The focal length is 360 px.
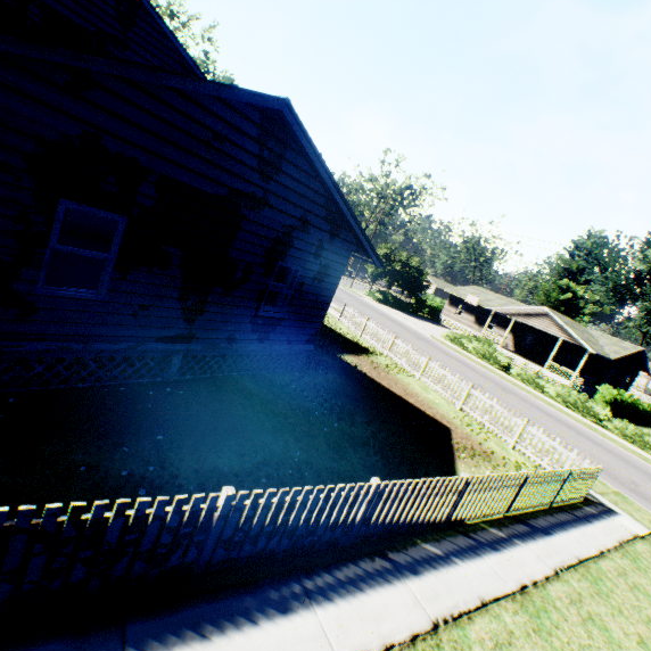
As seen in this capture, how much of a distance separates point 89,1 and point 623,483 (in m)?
27.0

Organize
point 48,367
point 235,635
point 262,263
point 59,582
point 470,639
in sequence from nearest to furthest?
point 59,582 < point 235,635 < point 470,639 < point 48,367 < point 262,263

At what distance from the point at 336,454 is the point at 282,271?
6.91 meters

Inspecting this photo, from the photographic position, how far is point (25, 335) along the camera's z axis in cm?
597

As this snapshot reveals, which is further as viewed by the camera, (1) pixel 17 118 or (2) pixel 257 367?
(2) pixel 257 367

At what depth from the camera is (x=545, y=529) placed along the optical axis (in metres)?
9.16

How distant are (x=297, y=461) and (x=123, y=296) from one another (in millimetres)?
4830

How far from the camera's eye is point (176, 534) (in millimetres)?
5100

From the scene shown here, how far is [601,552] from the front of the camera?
364 inches

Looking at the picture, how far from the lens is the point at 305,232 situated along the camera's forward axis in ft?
32.4

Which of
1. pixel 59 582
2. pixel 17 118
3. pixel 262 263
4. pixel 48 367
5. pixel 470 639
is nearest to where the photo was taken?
pixel 59 582

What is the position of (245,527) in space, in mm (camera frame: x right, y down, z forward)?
(-1036, 2566, 4738)

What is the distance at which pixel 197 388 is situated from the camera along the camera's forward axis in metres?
8.88

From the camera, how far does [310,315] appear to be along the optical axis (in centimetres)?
1175

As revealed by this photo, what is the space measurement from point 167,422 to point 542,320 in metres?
38.8

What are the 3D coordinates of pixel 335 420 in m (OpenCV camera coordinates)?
(0.25, 2.62, 10.29)

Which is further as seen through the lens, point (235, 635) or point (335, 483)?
point (335, 483)

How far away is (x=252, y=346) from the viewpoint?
10.1 metres

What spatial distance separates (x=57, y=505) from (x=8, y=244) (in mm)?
4092

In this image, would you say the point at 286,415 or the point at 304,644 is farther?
the point at 286,415

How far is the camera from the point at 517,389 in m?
26.3

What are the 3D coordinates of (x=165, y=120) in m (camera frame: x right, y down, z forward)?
(-2.75, -3.53, 6.05)

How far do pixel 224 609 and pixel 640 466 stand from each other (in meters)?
23.6
